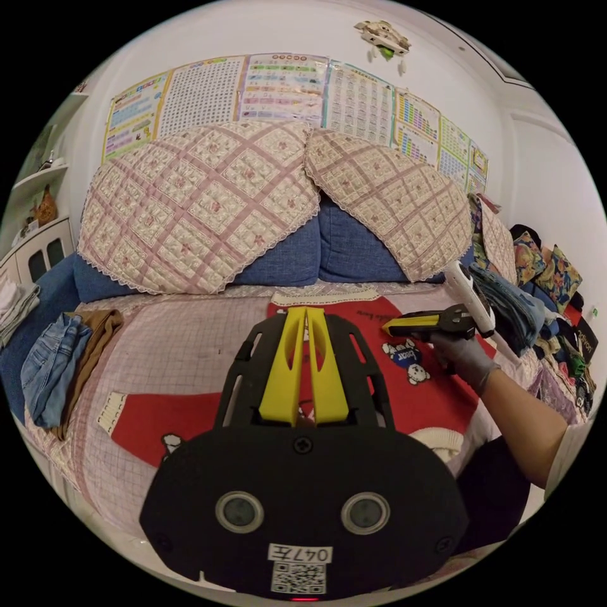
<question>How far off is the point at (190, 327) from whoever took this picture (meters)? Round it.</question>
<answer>0.44 meters</answer>
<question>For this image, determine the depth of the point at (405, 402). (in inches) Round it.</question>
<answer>12 inches</answer>
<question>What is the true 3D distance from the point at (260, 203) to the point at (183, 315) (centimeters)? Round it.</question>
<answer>44 centimeters</answer>
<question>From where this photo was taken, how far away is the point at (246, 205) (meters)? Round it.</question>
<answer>0.51 meters</answer>
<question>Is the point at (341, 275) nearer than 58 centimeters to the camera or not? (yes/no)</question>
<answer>no</answer>
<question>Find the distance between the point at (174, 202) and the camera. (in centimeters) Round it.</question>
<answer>44 centimeters</answer>
